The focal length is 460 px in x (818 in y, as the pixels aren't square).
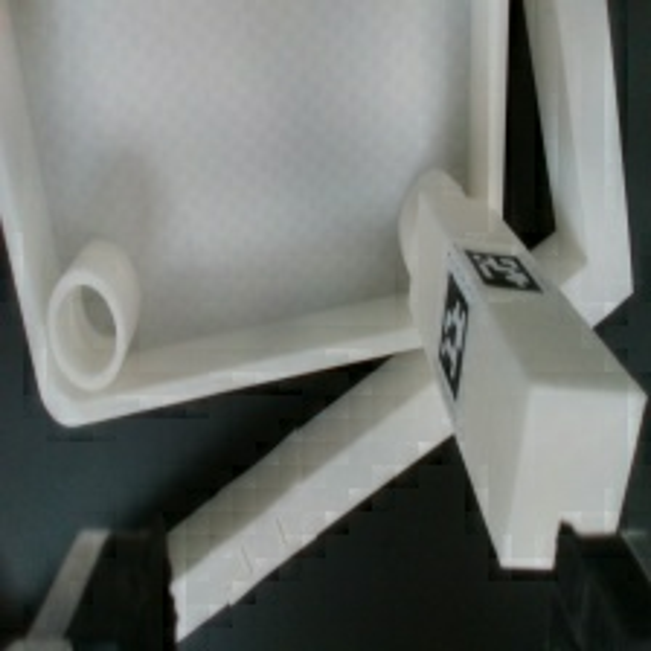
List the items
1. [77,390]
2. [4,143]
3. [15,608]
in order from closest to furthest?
[4,143]
[77,390]
[15,608]

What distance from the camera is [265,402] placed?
0.827ft

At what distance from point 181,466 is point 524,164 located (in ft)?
0.669

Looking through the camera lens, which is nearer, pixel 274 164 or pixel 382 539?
pixel 274 164

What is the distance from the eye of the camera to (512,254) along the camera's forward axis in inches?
6.62

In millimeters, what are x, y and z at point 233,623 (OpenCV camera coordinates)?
(-59, 105, 284)

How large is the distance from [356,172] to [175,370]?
10.3 cm

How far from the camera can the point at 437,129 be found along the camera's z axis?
0.225m

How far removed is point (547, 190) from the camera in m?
0.239

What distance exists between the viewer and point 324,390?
0.830 ft

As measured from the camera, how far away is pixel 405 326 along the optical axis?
8.76 inches

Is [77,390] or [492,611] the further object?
[492,611]

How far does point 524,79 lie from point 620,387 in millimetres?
135

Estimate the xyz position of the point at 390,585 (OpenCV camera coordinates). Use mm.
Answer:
(38, 94, 289)

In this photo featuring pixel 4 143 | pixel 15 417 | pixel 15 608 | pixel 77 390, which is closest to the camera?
pixel 4 143

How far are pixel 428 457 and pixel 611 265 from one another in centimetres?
10.9

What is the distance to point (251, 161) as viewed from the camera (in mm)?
220

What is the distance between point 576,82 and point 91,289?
0.230m

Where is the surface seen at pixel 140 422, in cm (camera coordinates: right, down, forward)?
(-10.2, 3.1, 24.8)

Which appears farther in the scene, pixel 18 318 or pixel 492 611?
pixel 492 611

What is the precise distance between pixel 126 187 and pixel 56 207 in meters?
0.033

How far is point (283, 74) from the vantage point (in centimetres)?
21.3

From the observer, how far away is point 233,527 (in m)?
0.242
